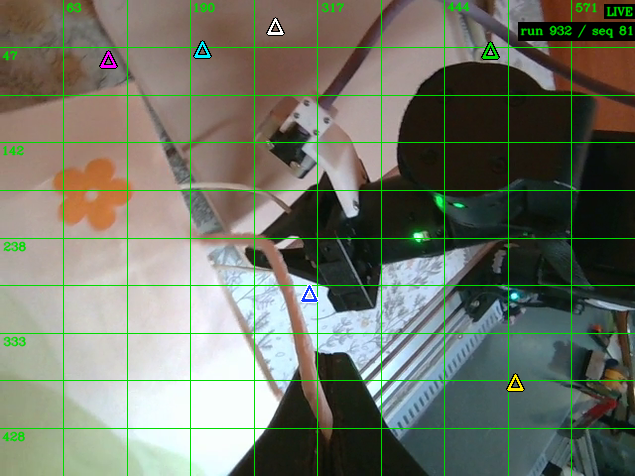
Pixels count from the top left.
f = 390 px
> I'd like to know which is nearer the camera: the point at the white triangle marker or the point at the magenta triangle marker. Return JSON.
{"result": "point at the magenta triangle marker"}
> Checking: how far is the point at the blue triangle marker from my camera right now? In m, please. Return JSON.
{"result_m": 0.404}
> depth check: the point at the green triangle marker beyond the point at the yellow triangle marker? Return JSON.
{"result": false}
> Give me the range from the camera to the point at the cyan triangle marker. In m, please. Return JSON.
{"result_m": 0.317}
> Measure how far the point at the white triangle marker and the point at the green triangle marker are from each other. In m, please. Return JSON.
{"result_m": 0.336}
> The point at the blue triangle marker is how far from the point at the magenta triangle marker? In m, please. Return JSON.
{"result_m": 0.268}
